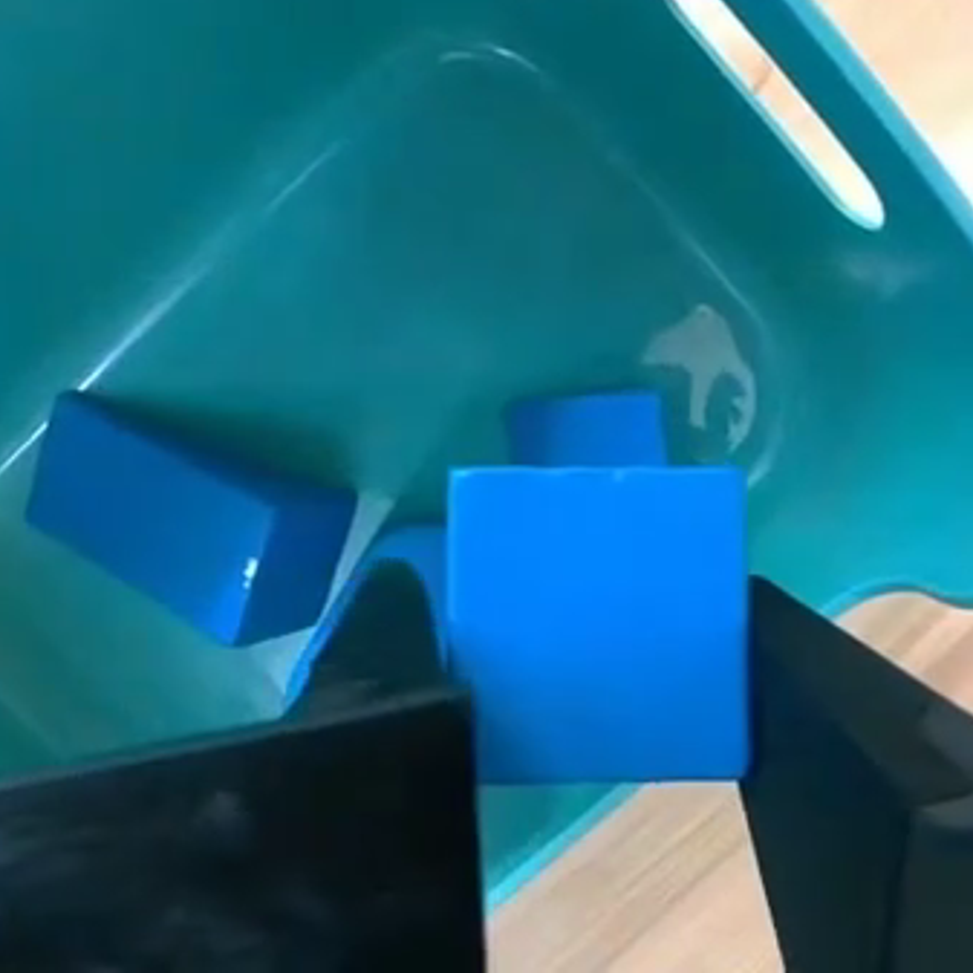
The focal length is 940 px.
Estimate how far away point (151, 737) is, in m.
0.206
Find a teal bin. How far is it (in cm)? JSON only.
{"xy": [319, 192], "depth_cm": 18.7}
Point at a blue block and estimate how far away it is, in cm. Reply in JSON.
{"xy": [217, 535], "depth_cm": 17.7}
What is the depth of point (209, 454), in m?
0.189
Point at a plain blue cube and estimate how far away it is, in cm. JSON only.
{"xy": [596, 428], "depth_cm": 17.9}
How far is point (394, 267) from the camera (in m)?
0.191
